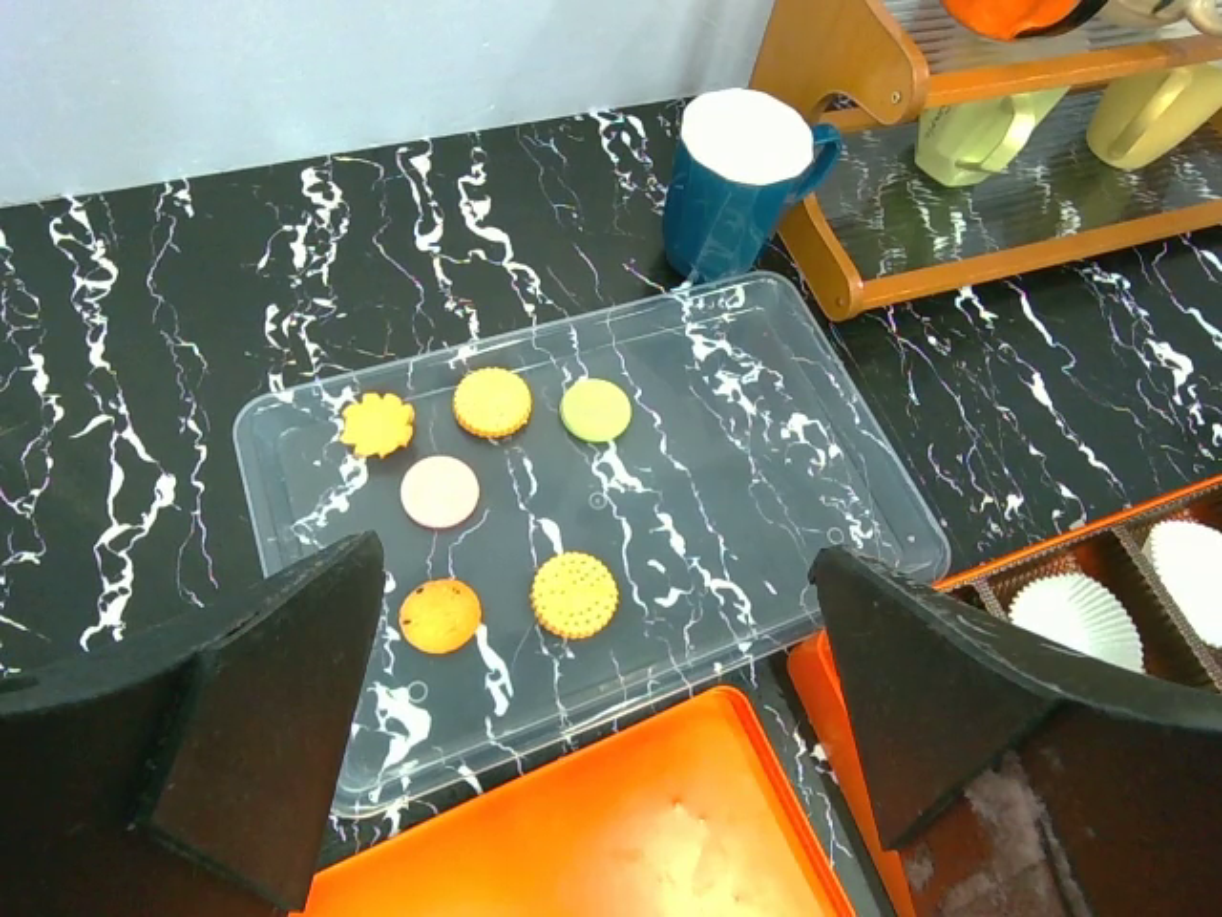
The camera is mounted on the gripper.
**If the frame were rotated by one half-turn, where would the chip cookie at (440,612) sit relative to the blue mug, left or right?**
Right

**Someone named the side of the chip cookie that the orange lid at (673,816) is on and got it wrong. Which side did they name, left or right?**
Left

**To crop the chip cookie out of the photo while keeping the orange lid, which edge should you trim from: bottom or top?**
Top

